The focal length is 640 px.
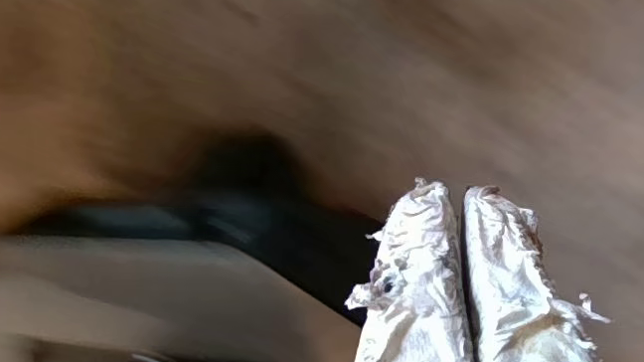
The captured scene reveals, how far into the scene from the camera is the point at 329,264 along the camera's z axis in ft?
1.452

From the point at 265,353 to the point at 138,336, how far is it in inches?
3.98

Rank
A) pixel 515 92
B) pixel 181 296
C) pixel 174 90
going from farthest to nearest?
pixel 174 90
pixel 515 92
pixel 181 296

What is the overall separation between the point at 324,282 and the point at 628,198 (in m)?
0.302

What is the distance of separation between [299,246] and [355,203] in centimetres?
22.1

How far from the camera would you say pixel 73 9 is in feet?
2.278

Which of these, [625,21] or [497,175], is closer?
[625,21]

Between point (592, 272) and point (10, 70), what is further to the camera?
point (10, 70)

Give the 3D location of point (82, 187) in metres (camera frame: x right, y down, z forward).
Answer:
(-0.277, 0.011, 0.790)

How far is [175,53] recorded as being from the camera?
2.195ft

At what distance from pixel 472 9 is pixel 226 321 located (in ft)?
1.057

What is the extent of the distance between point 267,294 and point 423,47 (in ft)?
0.898

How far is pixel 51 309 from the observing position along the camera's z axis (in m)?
0.500

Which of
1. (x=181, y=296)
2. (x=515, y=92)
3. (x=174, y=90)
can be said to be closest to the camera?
(x=181, y=296)

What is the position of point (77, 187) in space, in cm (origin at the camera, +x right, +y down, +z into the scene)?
(-28.5, 1.1, 79.4)

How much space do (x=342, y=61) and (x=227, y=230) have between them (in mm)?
231

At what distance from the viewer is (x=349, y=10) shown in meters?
0.583

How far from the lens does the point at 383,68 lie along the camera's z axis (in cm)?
59.1

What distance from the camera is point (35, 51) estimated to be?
0.734 m

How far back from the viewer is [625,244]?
56.2cm

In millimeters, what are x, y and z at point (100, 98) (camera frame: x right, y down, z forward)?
(-234, -84, 728)

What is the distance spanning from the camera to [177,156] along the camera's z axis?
721 millimetres

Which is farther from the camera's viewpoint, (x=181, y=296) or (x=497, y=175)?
(x=497, y=175)
